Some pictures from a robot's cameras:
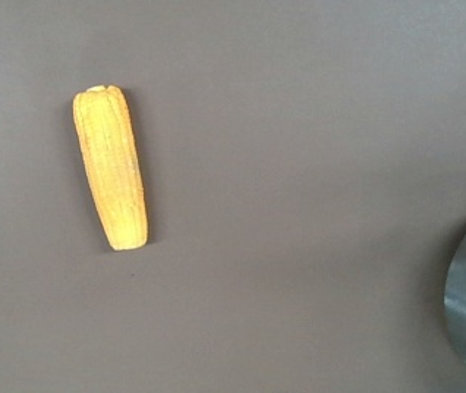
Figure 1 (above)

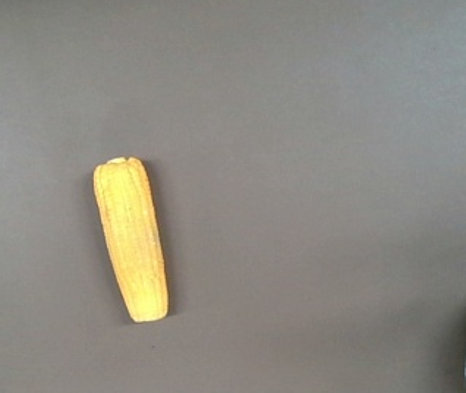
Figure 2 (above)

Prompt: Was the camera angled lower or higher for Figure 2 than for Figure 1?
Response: Higher.

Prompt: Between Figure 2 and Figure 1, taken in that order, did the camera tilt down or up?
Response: Down.

